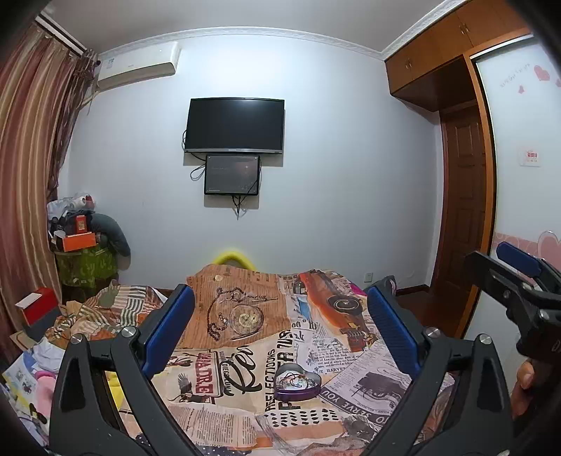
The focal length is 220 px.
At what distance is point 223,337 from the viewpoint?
2.120 feet

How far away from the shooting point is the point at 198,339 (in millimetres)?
636

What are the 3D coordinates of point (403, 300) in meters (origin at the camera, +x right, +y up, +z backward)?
(1.250, -0.759, -1.852)

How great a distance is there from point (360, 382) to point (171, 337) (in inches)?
18.06

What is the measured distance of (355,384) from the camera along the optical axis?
35.2cm

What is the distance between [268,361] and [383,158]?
1.822 meters

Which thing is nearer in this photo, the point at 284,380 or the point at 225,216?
the point at 284,380

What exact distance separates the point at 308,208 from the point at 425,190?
1.291 meters

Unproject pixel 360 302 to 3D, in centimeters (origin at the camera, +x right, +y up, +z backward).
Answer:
(34.4, -33.3, -85.3)

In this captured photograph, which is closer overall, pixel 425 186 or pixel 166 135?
pixel 166 135

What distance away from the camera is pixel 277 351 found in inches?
18.82

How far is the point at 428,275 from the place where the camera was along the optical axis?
197.2cm

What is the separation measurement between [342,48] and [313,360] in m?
2.353

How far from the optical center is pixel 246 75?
1430mm

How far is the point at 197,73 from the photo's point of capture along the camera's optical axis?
53.56 inches

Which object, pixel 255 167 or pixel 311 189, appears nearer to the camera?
pixel 255 167

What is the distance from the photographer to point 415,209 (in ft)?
6.015

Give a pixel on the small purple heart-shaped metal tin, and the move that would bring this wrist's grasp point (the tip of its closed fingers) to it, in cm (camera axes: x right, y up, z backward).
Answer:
(297, 381), offset (3.4, -28.5, -22.7)
